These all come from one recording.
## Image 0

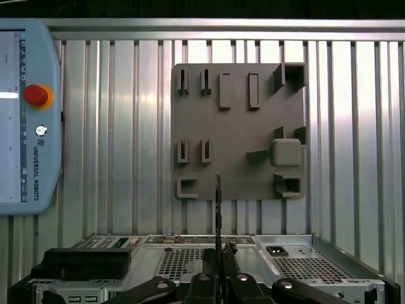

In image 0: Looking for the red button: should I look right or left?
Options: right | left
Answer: left
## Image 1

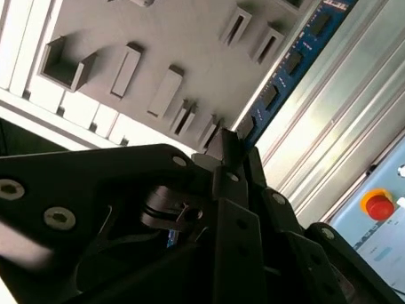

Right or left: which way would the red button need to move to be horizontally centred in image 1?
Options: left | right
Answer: left
